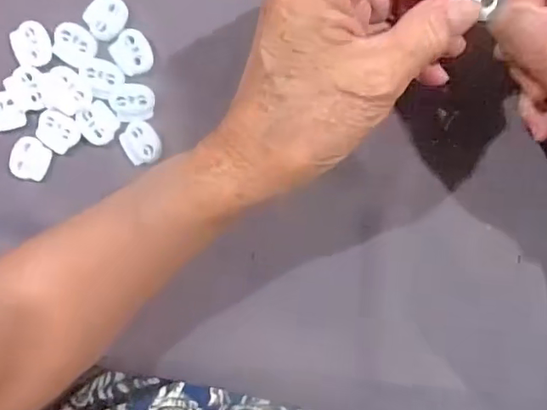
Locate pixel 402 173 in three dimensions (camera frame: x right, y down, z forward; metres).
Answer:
(0.067, -0.016, 0.287)

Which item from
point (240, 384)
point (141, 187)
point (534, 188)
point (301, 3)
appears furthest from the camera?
point (240, 384)

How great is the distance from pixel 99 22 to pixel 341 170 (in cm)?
14.4

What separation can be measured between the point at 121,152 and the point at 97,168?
0.053 feet

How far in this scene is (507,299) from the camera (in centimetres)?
28.9

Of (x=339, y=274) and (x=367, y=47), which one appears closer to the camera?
(x=367, y=47)

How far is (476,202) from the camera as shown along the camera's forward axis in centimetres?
28.5

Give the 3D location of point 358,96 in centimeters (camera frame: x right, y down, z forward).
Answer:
(3.2, -4.0, 20.6)

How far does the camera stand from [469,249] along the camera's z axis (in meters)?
0.29

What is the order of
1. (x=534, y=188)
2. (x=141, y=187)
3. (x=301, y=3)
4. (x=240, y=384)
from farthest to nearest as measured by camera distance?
(x=240, y=384)
(x=534, y=188)
(x=141, y=187)
(x=301, y=3)

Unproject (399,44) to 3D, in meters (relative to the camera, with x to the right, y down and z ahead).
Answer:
(0.048, -0.061, 0.212)

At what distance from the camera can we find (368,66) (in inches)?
8.20

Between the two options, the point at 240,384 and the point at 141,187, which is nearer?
the point at 141,187

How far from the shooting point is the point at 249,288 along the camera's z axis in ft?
1.00

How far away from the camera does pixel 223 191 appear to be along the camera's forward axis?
0.726 feet

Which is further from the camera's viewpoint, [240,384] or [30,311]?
[240,384]

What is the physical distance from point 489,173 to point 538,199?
30mm

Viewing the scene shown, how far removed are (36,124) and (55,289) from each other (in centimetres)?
9.9

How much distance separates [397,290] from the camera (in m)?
0.29

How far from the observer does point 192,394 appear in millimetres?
318

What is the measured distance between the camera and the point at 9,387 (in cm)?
25.4

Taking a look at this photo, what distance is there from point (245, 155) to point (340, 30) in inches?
2.30

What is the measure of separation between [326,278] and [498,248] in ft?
0.30
